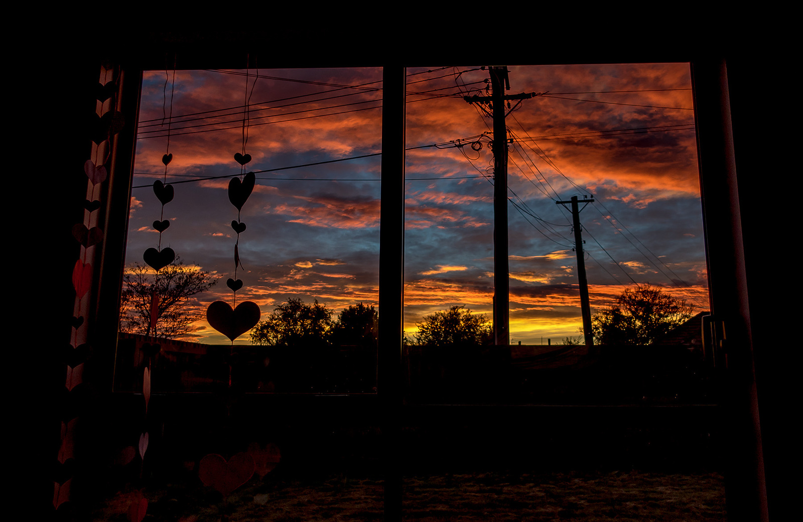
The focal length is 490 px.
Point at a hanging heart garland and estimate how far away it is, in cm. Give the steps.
Pixel: (245, 308)
Endpoints: (231, 383), (247, 80)
Size in the image = sqrt((247 - 231)**2 + (383 - 80)**2) = 303 px
Real size ~ 73.0 cm
Depth = focal length * real size / size in the image = 490 * 73.0 / 303 = 118.1 cm
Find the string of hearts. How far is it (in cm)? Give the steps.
Pixel: (85, 275)
Endpoints: (56, 506), (108, 69)
Size in the image = sqrt((108 - 56)**2 + (506 - 69)**2) = 440 px
Real size ~ 105.5 cm
Depth = focal length * real size / size in the image = 490 * 105.5 / 440 = 117.5 cm
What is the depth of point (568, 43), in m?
1.252
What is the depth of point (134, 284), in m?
1.319
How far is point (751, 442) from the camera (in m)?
1.086
